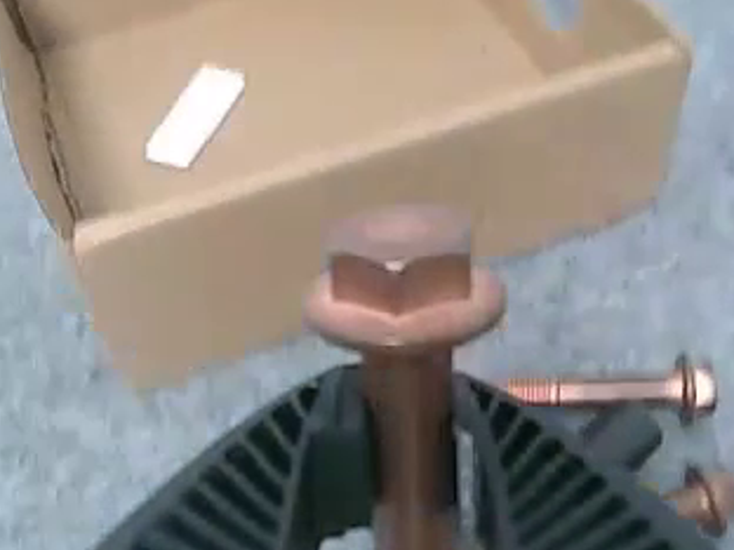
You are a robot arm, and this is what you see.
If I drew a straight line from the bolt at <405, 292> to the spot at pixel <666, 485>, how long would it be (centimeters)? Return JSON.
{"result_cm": 20.6}
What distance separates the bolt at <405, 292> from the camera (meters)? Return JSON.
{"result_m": 0.115}
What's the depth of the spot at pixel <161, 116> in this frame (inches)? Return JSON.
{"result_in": 15.9}
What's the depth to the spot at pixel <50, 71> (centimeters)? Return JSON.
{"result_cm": 42.5}
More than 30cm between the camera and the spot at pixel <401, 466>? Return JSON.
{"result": false}
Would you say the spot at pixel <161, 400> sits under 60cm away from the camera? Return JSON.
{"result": true}
